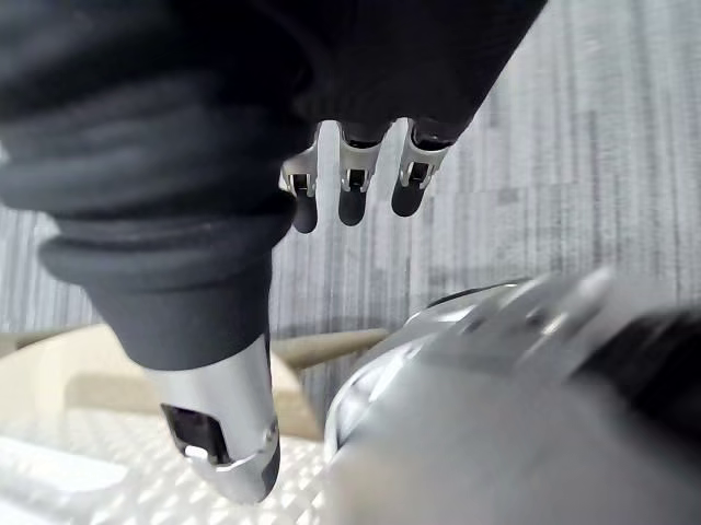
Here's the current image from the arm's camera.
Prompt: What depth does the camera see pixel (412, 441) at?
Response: 0.115 meters

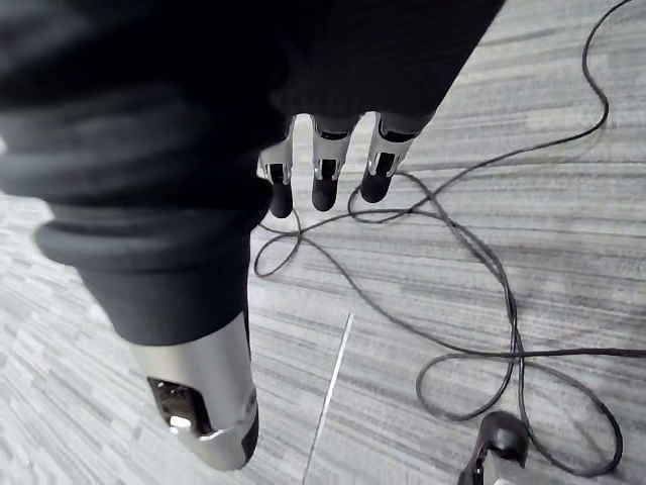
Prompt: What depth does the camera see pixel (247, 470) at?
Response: 0.600 meters

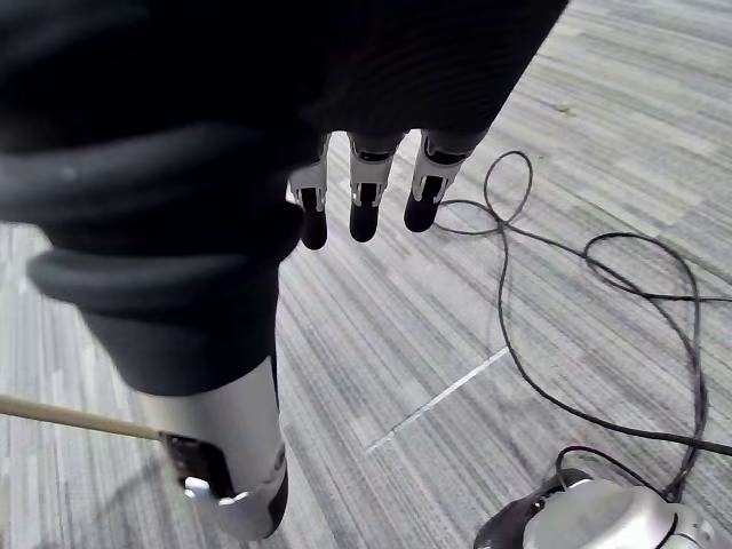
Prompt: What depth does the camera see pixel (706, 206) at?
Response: 0.606 meters

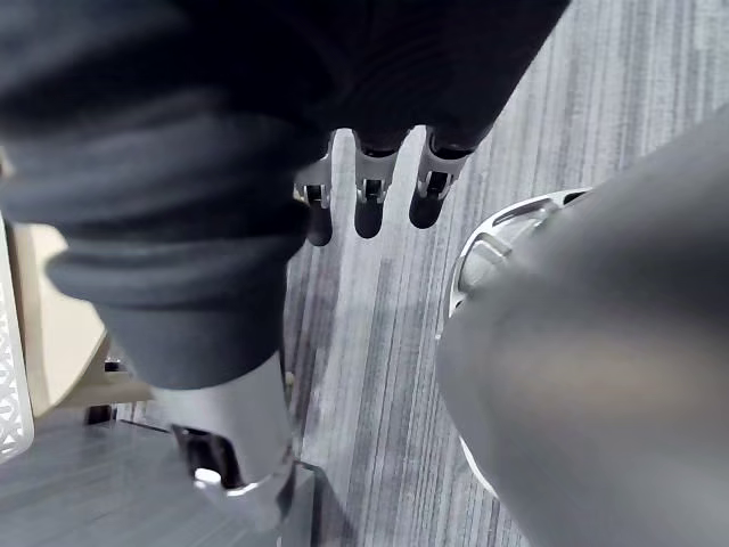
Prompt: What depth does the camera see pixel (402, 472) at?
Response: 0.585 meters

